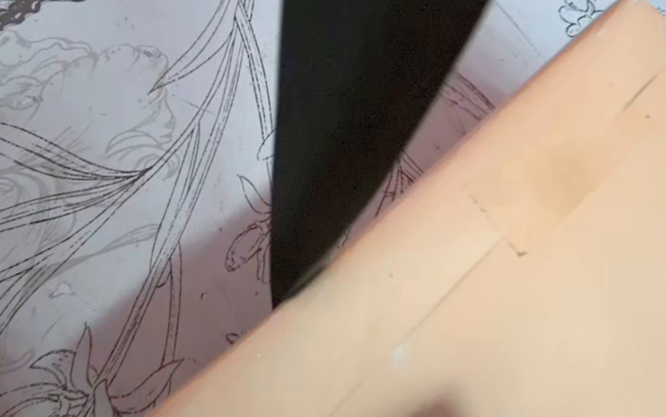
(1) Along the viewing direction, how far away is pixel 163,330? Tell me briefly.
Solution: It's roughly 16.2 cm from the lens.
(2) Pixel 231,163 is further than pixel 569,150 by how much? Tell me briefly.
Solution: Roughly 6.1 cm farther from the camera.
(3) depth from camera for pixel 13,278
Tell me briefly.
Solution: 15.7 cm from the camera.
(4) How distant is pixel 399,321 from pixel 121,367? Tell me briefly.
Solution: About 8.9 cm, straight-line.
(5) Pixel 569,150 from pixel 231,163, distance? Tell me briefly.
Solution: 10.5 cm
